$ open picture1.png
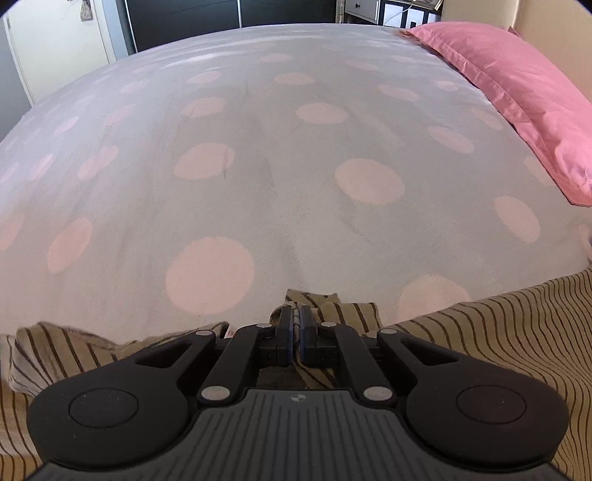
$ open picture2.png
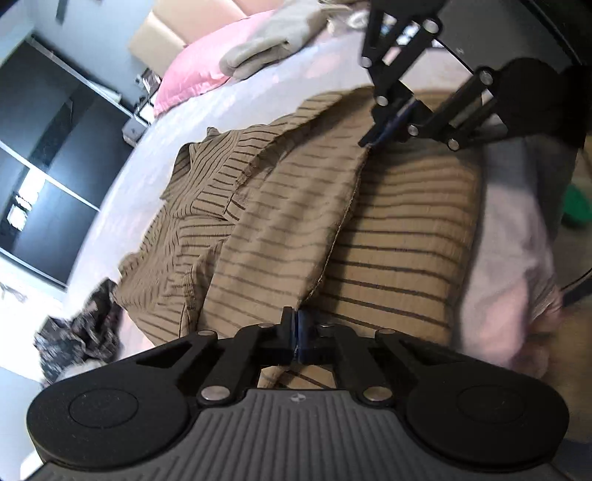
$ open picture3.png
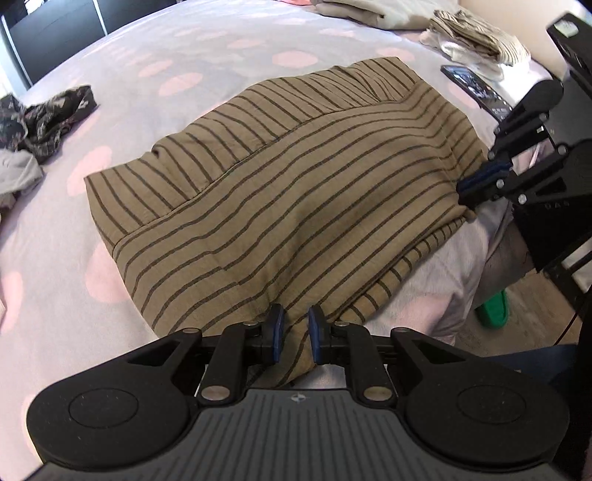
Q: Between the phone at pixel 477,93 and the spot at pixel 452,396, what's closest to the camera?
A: the spot at pixel 452,396
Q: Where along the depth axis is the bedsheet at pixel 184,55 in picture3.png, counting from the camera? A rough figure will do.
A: 40 centimeters
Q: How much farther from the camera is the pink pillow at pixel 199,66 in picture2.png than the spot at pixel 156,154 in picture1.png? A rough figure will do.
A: 50 centimeters
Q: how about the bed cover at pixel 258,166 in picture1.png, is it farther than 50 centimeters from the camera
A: no
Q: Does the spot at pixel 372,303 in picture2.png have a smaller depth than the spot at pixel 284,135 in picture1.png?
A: yes
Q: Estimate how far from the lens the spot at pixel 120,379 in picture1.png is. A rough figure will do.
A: 6 centimeters
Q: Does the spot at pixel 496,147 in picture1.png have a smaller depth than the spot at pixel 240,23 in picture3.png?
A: yes
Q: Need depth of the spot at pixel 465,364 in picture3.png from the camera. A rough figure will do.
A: 6 centimeters
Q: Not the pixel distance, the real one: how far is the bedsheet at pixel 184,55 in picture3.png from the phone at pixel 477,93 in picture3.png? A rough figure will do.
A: 52 centimeters
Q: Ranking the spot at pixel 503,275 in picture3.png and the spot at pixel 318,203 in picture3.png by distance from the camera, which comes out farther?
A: the spot at pixel 503,275 in picture3.png
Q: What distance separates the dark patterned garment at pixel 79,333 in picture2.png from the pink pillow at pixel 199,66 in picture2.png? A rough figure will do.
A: 90 centimeters
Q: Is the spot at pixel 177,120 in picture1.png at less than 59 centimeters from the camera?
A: yes
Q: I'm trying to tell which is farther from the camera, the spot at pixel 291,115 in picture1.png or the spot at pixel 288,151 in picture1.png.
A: the spot at pixel 291,115 in picture1.png
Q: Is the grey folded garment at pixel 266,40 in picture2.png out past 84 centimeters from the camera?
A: no
